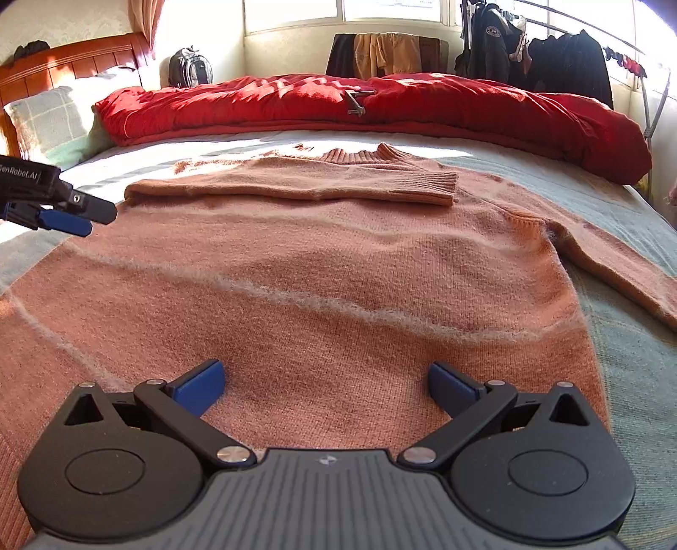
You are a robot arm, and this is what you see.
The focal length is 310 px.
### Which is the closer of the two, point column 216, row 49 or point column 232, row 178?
Point column 232, row 178

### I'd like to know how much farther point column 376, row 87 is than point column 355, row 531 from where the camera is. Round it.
~0.71 m

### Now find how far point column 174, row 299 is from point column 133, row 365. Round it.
~0.05 m

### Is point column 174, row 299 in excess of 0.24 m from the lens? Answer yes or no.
No

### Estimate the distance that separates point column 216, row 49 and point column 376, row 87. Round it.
~1.80 m

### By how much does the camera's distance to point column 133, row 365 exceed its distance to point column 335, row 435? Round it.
~0.03 m

